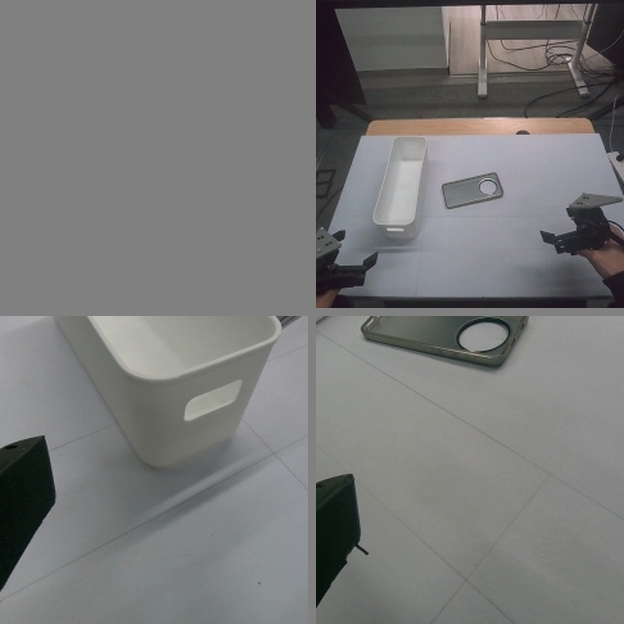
Need depth of the spot at (x=245, y=418) from the camera.
9.5 inches

I want to know how far the spot at (x=263, y=384) is from the spot at (x=245, y=418).
1.9 inches

Depth comparison between the spot at (x=212, y=379) and the spot at (x=174, y=567): which is farther?
The spot at (x=174, y=567)

